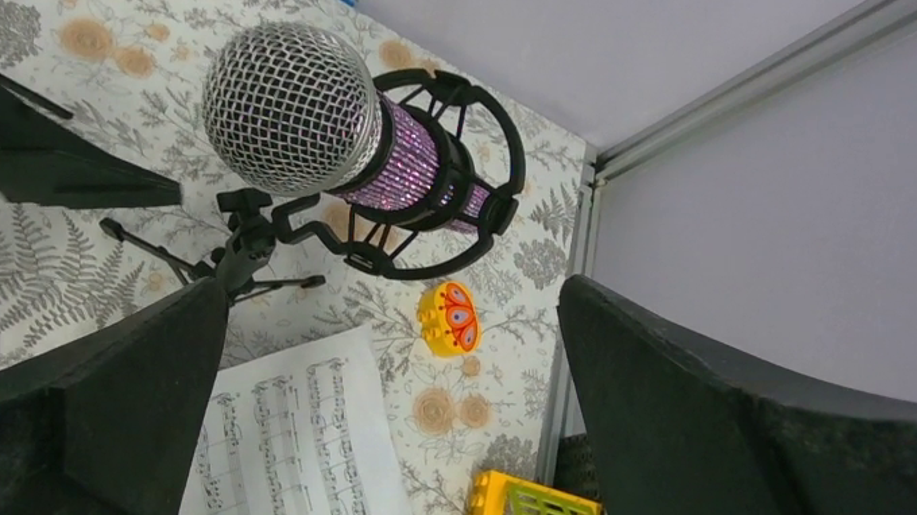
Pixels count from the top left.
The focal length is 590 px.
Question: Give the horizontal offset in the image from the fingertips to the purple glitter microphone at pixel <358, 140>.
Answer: Left: 0.010 m.

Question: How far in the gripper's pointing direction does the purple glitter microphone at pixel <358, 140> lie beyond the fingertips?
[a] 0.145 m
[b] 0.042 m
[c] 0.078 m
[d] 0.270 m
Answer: [b] 0.042 m

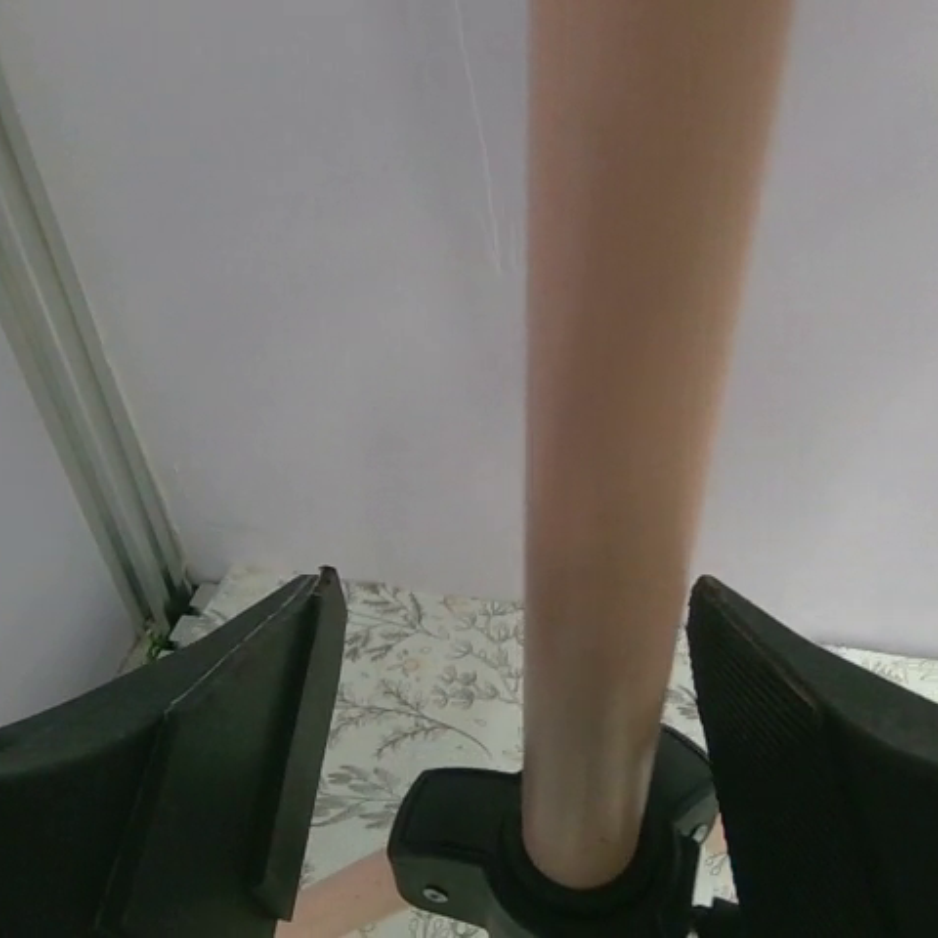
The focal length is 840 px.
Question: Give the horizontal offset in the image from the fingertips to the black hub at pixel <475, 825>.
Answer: Left: 0.006 m.

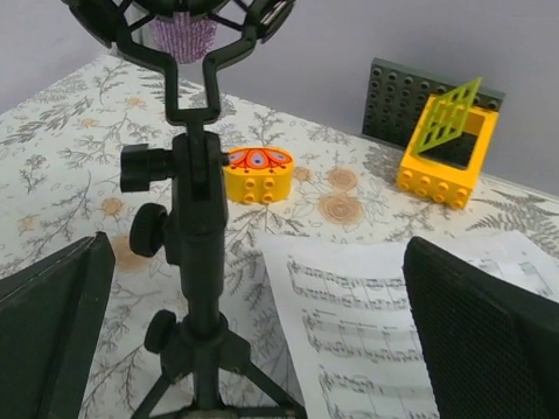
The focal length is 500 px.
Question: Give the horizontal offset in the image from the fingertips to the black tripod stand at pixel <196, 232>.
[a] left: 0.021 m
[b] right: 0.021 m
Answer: [a] left: 0.021 m

